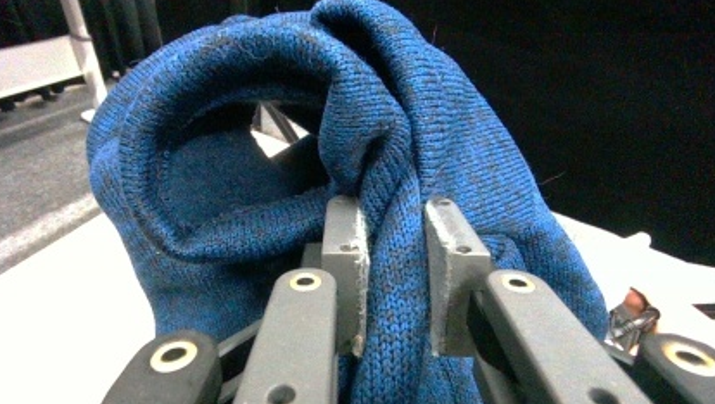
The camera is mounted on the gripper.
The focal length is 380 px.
**Question:** I'd like the distance from the camera to pixel (x=646, y=61).
**Answer:** 770 mm

**Question:** Of pixel (x=291, y=221) and pixel (x=639, y=185), which sits deeper in the scene?
**Answer:** pixel (x=639, y=185)

**Question:** What's the range from the camera to pixel (x=360, y=109)?
**Answer:** 89 mm

**Question:** Give me the range from the camera to pixel (x=496, y=318).
**Answer:** 67 mm

**Question:** Tell me the distance from the camera to pixel (x=451, y=88).
**Answer:** 107 mm

